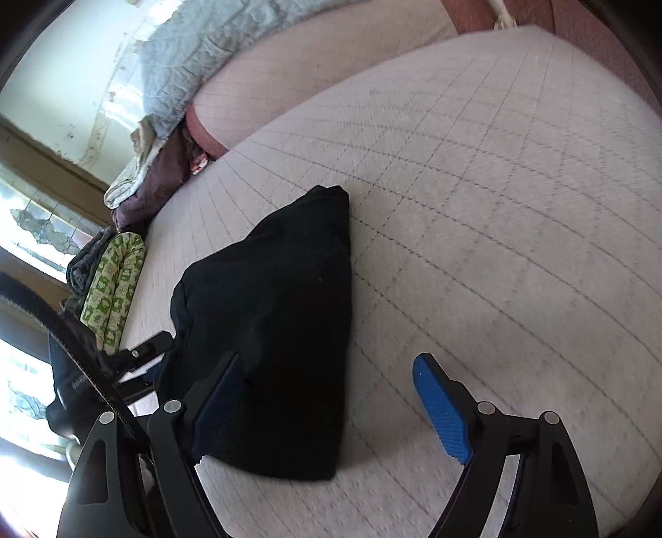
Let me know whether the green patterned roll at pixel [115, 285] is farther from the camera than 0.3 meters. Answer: yep
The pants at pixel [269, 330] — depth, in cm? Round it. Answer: I'd say 13 centimeters.
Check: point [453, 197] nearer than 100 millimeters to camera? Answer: nope
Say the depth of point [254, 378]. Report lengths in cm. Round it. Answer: That's 12 centimeters.
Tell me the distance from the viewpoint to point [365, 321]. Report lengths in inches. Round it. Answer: Its depth is about 6 inches.
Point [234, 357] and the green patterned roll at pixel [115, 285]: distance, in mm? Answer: Roughly 742 millimeters in a straight line.
